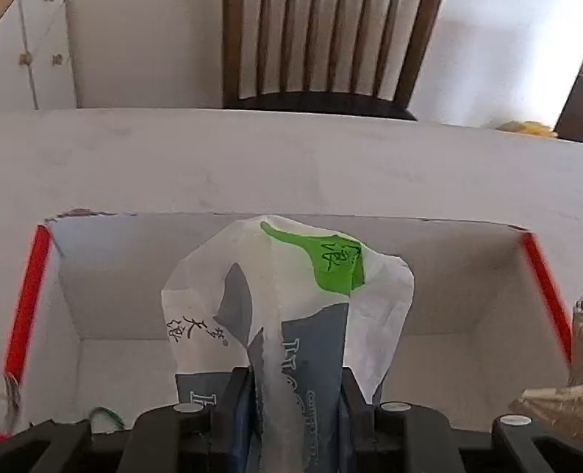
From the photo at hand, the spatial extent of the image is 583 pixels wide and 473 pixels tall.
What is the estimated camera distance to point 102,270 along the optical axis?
299mm

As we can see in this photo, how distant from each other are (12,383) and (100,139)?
326 millimetres

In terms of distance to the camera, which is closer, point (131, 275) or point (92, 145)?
point (131, 275)

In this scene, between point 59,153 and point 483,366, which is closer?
point 483,366

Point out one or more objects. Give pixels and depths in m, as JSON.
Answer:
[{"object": "open cardboard box", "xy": [120, 290], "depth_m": 0.313}, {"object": "thin white plastic bag", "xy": [290, 305], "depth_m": 0.135}, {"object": "wooden slat-back chair", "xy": [334, 26], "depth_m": 1.098}, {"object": "cluttered sideboard", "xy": [3, 4], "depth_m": 0.657}, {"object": "pale matte table", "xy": [370, 158], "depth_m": 0.513}]

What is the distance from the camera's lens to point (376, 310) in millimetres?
156

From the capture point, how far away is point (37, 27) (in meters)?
0.82

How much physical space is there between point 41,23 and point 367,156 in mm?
672

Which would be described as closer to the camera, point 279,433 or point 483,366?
point 279,433

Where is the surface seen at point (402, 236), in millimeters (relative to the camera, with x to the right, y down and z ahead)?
(62, 0, 305)

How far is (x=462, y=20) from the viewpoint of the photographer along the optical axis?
3.897 feet

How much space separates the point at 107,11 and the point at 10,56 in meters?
0.41

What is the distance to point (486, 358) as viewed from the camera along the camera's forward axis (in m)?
0.35

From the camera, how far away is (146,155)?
1.579 feet

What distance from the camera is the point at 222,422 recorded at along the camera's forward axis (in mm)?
100

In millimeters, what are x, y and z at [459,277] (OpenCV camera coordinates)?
(104, 26, 332)

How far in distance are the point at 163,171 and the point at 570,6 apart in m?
1.20

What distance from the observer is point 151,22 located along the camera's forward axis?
109.4cm
